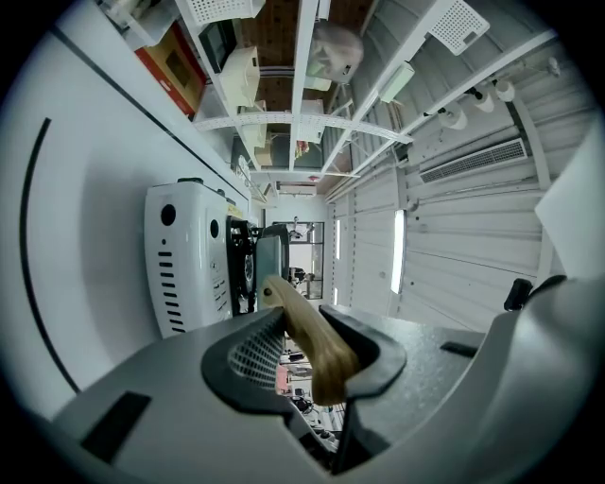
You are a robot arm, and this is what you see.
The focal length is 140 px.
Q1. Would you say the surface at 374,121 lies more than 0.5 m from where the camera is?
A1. yes

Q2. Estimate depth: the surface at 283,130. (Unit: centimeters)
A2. 167.8

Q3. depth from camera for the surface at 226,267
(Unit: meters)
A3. 0.194

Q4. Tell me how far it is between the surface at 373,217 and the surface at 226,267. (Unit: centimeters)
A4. 336.6

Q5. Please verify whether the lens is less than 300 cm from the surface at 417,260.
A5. yes

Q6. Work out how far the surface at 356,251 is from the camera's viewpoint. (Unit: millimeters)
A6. 3858

